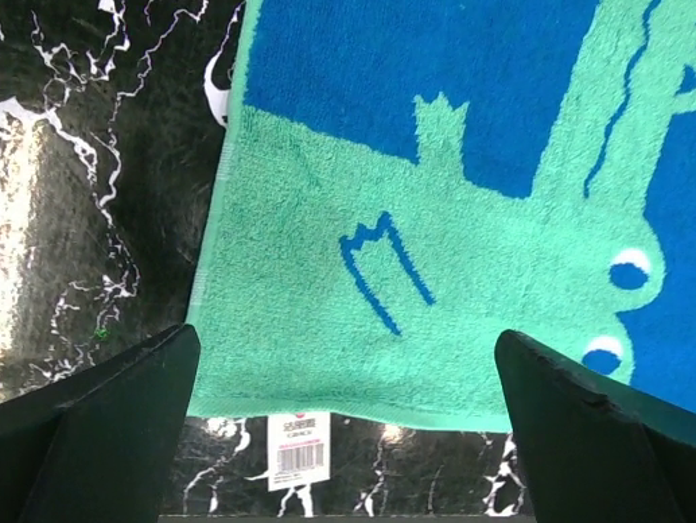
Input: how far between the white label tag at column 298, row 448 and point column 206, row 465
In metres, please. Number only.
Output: 0.042
